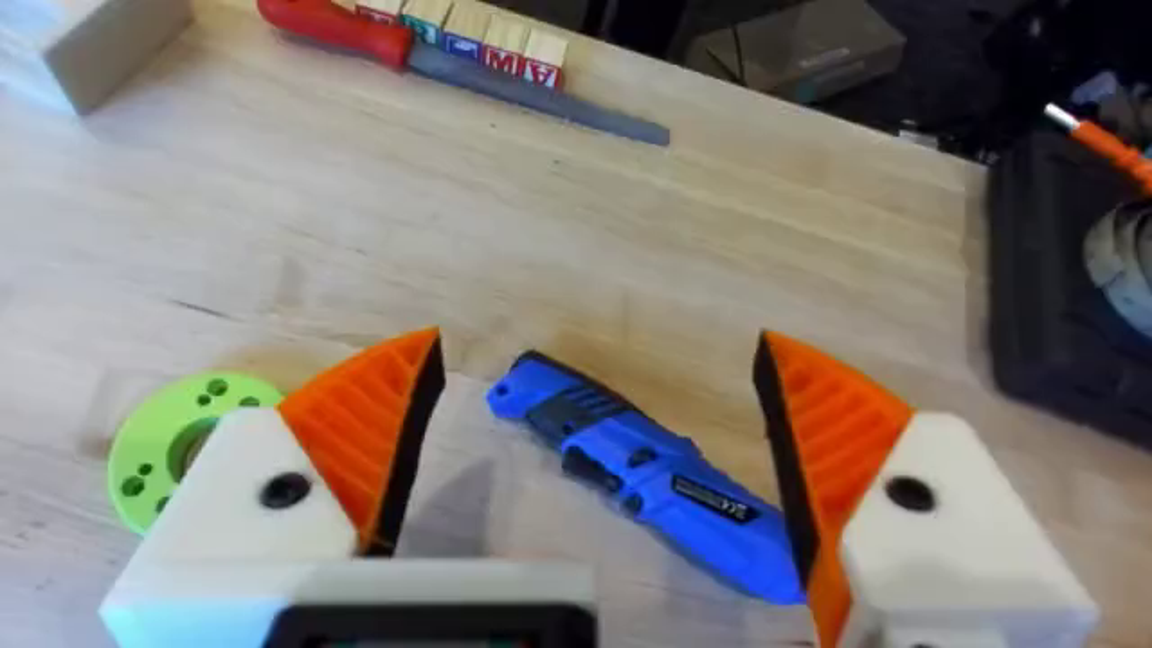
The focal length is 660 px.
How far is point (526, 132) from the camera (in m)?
0.494
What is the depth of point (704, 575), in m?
0.378
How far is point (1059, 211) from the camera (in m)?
0.499
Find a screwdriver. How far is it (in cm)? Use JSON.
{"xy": [650, 472], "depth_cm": 35.8}
